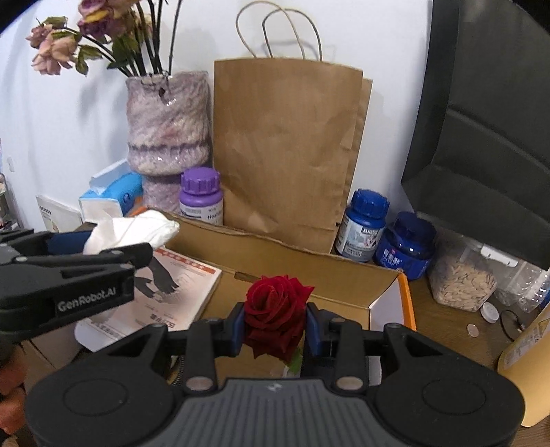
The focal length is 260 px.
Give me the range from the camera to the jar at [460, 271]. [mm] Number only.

281

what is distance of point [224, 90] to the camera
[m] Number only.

0.299

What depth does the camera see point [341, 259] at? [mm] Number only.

269

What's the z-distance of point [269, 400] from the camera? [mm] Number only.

50

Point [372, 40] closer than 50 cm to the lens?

yep

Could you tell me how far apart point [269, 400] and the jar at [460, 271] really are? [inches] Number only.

13.5

